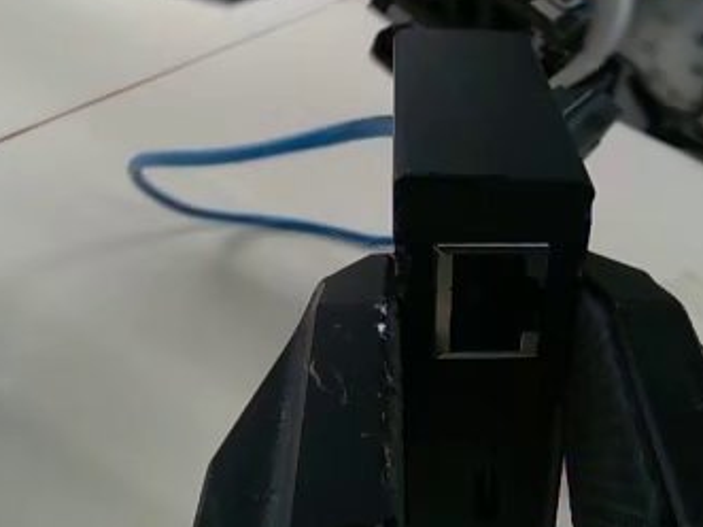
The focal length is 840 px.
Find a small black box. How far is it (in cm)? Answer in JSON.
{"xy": [491, 181], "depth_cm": 8.3}
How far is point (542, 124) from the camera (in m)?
0.095
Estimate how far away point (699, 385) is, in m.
0.071
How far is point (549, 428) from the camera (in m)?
0.094
